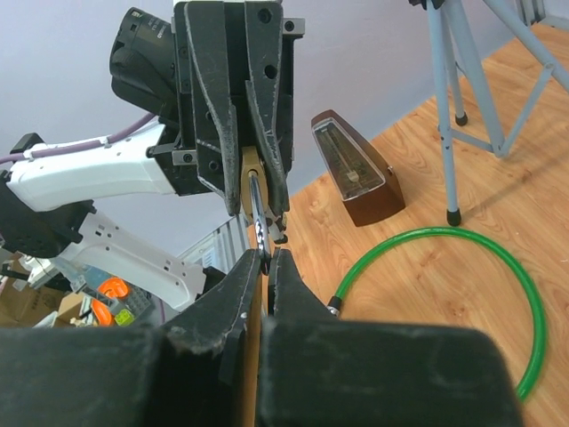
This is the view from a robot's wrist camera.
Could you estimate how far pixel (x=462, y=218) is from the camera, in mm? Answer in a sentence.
From the lens, pixel (x=462, y=218) is about 571mm away.
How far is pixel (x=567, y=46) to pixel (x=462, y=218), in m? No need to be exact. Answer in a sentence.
A string stretched from pixel (x=567, y=46) to pixel (x=462, y=218) would measure 0.37m.
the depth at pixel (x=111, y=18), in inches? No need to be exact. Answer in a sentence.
From where the picture was taken, pixel (x=111, y=18) is about 24in away.
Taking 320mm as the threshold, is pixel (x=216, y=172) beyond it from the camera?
nope
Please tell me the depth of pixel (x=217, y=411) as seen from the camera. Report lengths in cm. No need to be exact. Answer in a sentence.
The camera is separated from pixel (x=217, y=411) by 6cm.
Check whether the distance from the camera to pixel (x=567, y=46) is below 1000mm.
yep
